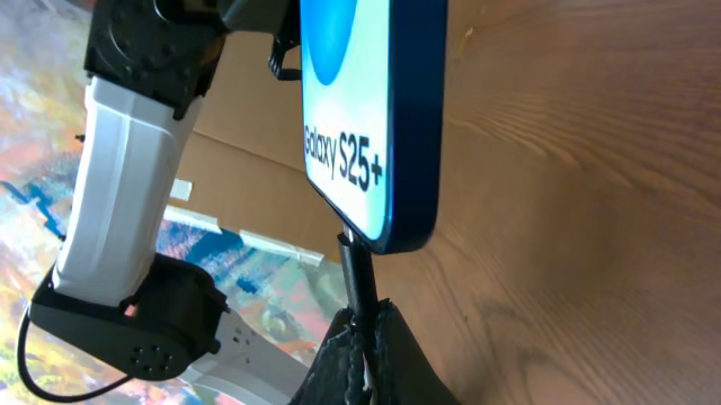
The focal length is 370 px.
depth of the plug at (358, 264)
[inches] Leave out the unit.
3.4
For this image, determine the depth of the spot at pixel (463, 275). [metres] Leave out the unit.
0.562
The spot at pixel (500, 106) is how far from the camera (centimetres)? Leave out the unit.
62.5
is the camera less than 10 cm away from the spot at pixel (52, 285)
No.
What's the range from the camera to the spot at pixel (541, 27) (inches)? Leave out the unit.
23.3
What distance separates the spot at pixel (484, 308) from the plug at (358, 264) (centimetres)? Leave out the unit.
45.9
